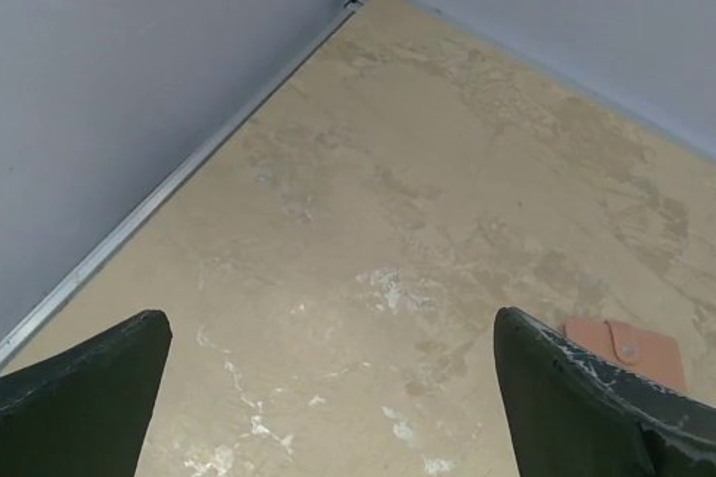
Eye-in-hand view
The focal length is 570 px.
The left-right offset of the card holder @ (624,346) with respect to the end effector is 23.7 cm to the right.
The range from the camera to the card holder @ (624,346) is 48.8 cm.
